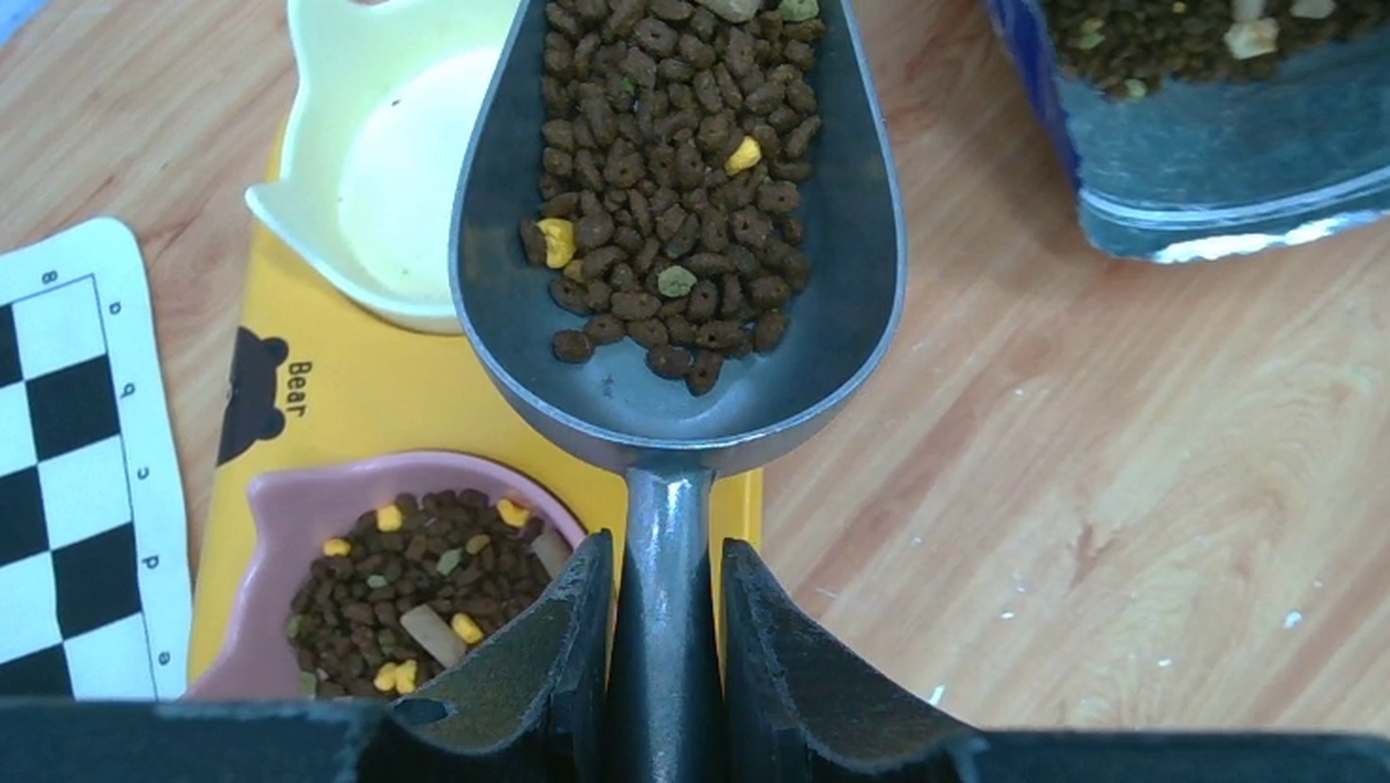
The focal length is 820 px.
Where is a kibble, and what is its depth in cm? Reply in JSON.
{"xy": [683, 123], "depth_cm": 17.1}
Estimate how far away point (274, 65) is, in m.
0.358
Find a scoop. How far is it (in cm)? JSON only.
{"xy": [666, 683], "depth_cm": 11.6}
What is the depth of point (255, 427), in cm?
27.9
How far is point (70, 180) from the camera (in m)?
0.354
